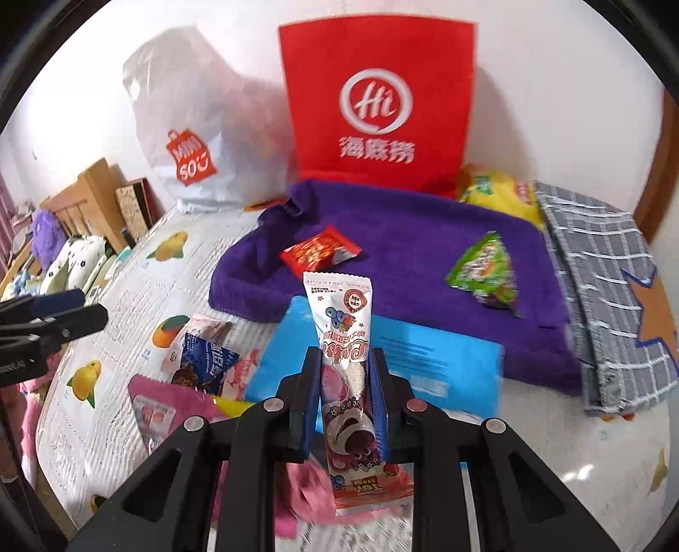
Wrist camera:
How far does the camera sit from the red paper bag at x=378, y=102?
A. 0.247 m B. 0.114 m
A.
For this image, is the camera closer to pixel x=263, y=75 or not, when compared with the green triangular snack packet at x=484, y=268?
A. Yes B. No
B.
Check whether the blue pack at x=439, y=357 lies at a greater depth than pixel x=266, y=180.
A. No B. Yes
A.
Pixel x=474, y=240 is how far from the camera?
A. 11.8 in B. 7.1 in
A.
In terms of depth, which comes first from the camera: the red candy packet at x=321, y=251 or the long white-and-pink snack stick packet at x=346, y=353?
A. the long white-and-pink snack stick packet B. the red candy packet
A.
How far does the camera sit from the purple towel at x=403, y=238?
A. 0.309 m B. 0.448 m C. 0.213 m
A.
